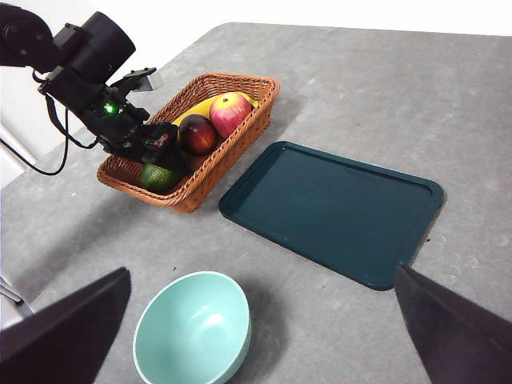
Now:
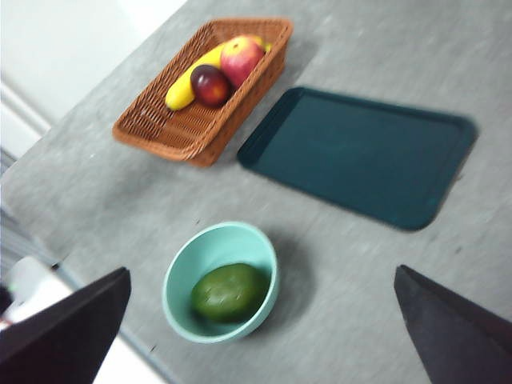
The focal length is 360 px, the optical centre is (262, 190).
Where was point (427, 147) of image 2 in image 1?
[399, 208]
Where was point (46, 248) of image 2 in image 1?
[15, 286]
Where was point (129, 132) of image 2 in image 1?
[114, 173]
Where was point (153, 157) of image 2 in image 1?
[135, 200]
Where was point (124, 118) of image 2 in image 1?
[111, 159]
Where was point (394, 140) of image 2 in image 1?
[369, 199]
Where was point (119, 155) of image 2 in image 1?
[101, 196]
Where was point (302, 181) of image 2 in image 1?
[280, 233]
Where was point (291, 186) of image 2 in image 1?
[269, 238]
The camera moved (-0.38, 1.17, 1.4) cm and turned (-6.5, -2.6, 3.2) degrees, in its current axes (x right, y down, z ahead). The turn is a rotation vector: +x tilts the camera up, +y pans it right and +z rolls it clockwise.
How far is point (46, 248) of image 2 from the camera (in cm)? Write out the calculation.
Match in image 1: (15, 286)
Lens distortion: small
Corrected for the turn = (15, 286) rotated by (6.5, 2.6, -3.2) degrees = (48, 254)
Disparity in y = 254 - 248 = 6 px, too small to triangulate
Estimated depth ≈ 54.3 cm
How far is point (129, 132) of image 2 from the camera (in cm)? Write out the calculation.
Match in image 1: (114, 173)
Lens distortion: small
Corrected for the turn = (114, 173) rotated by (6.5, 2.6, -3.2) degrees = (129, 140)
Disparity in y = 140 - 132 = 8 px, too small to triangulate
Estimated depth ≈ 57.2 cm
